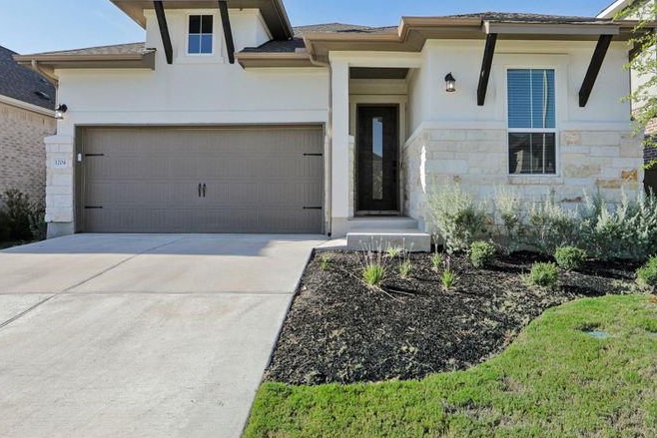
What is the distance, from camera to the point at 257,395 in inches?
113

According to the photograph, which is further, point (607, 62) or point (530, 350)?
point (607, 62)

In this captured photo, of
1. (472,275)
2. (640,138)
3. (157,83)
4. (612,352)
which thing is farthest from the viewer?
(157,83)

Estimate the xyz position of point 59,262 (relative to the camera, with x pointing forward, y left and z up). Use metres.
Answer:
(6.39, 3.84, -0.61)

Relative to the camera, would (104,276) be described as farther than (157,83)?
No

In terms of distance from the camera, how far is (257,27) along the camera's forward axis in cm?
910

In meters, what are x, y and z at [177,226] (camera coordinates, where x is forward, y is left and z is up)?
(9.33, 3.22, -0.15)

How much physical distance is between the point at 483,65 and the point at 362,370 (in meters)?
5.62

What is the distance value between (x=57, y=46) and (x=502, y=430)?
12.2 metres

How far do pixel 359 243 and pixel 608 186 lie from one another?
444 cm

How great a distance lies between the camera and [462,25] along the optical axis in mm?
6470

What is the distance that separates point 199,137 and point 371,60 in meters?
4.09

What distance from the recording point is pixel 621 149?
683cm

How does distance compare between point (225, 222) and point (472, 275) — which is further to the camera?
point (225, 222)

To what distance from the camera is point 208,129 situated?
9.17 meters

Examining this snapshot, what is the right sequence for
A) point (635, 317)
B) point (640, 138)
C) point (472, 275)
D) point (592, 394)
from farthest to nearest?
point (640, 138), point (472, 275), point (635, 317), point (592, 394)

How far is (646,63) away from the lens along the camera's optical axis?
160 inches

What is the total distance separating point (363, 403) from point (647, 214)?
5690 mm

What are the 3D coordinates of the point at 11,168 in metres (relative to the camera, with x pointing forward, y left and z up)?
(12.68, 9.02, 1.49)

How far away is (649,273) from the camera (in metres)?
4.72

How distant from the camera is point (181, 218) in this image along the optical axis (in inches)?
366

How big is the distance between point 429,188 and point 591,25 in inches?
140

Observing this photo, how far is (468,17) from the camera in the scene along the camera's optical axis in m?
6.87
